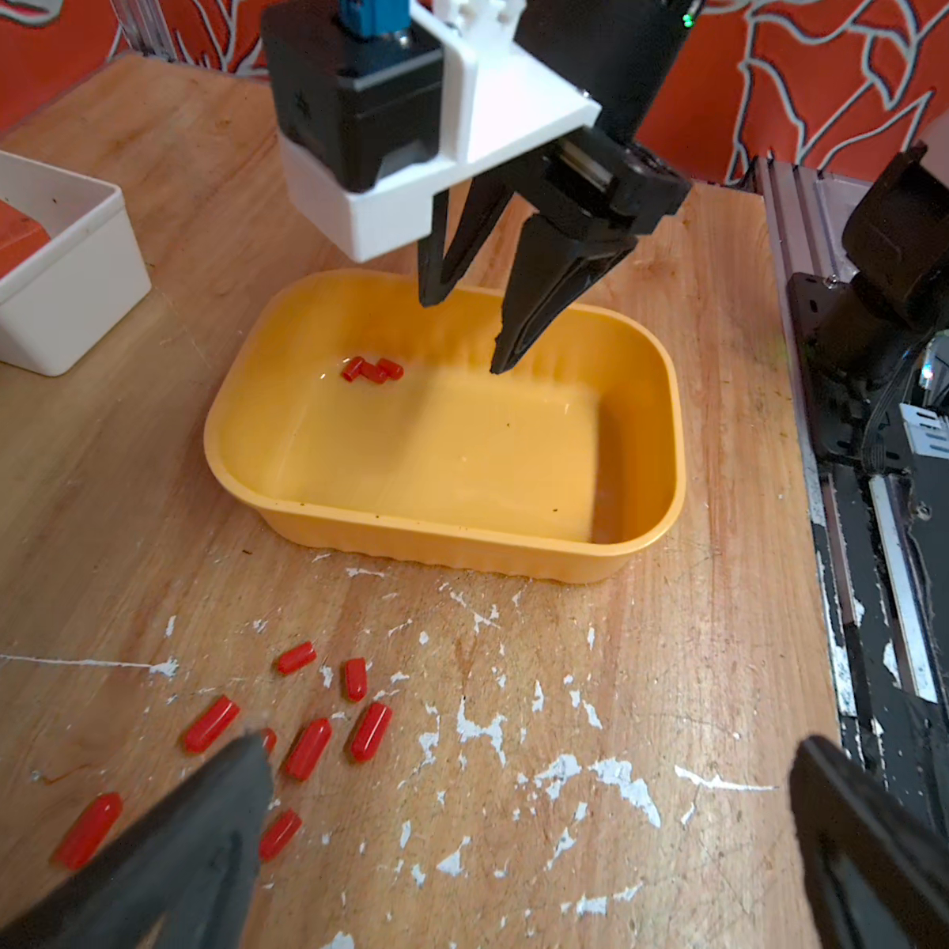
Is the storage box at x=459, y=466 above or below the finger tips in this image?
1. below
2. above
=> 2. above
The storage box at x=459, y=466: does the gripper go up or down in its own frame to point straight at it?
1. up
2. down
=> 2. down
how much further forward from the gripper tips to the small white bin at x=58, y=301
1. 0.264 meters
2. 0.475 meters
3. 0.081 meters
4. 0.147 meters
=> 1. 0.264 meters
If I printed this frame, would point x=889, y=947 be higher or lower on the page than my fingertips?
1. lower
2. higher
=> 1. lower
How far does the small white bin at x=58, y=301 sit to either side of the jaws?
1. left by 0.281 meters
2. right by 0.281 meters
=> 1. left by 0.281 meters
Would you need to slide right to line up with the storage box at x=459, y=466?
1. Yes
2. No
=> 2. No
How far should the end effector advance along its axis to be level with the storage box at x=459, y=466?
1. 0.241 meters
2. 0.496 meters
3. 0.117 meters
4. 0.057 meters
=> 1. 0.241 meters
